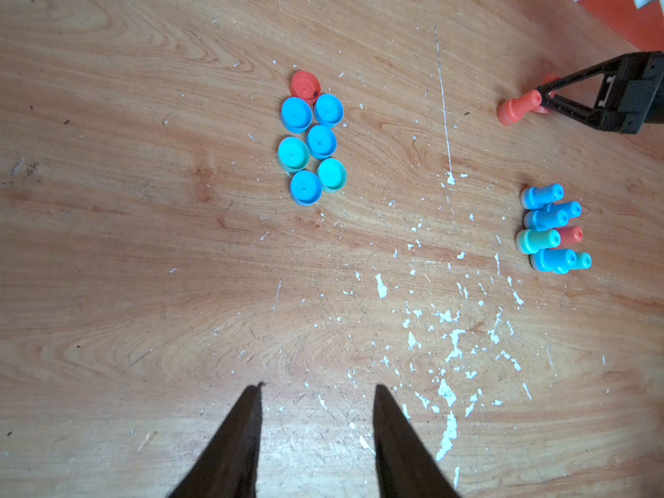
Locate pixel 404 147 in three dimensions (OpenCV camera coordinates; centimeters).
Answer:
(7.1, -9.5, 28.2)

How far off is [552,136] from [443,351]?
1.072ft

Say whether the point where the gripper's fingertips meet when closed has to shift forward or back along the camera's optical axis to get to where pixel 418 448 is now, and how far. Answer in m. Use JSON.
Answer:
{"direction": "back", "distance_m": 0.027}

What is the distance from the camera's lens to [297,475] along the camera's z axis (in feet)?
0.663

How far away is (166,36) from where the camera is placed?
199 mm

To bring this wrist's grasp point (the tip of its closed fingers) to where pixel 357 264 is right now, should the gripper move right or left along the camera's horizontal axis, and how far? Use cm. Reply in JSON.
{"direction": "right", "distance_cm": 2.7}

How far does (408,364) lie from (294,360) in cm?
10.5

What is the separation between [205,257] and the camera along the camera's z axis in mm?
193

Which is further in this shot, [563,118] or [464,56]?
[563,118]

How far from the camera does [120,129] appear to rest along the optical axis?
0.179m

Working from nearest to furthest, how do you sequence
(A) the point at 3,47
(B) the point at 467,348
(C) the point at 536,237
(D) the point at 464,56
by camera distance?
(A) the point at 3,47 < (B) the point at 467,348 < (C) the point at 536,237 < (D) the point at 464,56

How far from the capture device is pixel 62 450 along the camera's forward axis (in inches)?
5.91

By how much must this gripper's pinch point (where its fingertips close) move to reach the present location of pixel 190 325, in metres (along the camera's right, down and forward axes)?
(-0.090, 0.001, 0.088)

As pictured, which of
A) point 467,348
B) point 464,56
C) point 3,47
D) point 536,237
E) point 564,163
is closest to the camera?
point 3,47

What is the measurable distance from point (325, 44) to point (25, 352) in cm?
30.9

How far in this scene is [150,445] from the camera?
0.168 m

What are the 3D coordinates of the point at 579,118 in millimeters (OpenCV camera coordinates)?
(281, -140, 334)

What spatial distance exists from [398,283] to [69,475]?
250mm

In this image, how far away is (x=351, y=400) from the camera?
0.226m

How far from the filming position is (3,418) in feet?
0.463

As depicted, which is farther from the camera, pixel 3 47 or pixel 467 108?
pixel 467 108

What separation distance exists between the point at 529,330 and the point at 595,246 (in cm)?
18.2

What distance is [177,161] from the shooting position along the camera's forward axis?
0.192 m

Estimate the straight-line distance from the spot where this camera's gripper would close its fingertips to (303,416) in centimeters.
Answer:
13.2

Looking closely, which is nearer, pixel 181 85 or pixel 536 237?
pixel 181 85

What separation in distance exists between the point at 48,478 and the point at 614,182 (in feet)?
2.249

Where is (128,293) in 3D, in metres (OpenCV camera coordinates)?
(-0.131, 0.026, 0.171)
